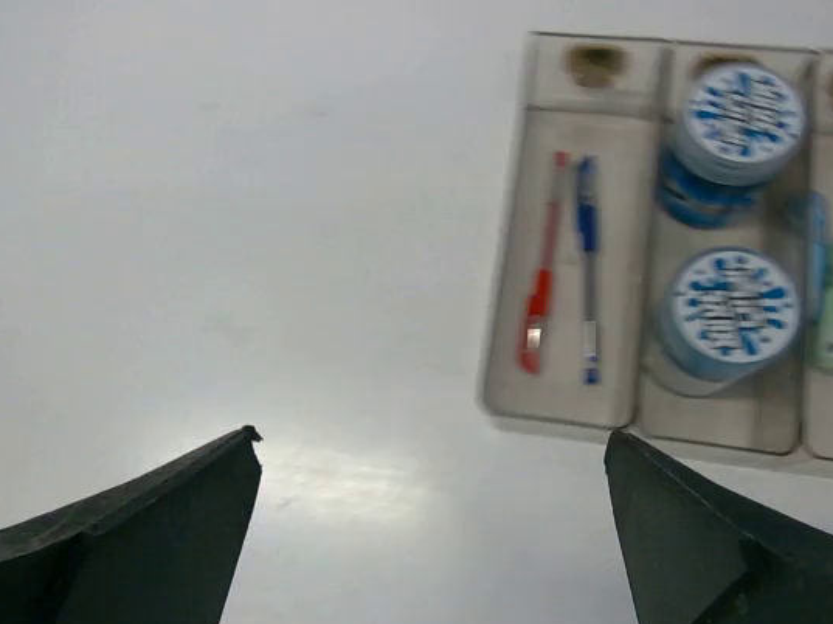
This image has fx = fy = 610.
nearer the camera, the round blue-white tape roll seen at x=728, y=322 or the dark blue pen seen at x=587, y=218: the round blue-white tape roll
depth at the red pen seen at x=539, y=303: 15 in
